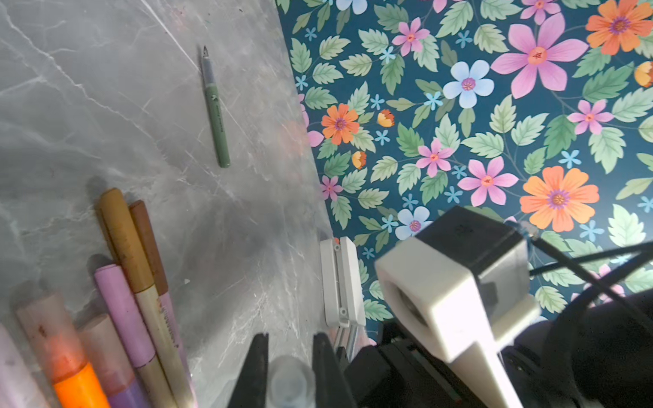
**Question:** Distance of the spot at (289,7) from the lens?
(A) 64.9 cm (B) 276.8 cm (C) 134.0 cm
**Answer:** A

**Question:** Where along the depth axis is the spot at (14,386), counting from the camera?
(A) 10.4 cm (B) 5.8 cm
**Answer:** A

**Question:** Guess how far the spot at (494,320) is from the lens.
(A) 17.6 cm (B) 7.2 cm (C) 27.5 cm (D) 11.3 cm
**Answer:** D

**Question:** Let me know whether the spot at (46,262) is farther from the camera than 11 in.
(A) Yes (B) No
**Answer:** B

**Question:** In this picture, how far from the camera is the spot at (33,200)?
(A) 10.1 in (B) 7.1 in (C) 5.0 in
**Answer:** C

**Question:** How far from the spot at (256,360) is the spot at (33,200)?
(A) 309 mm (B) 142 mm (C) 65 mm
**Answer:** B

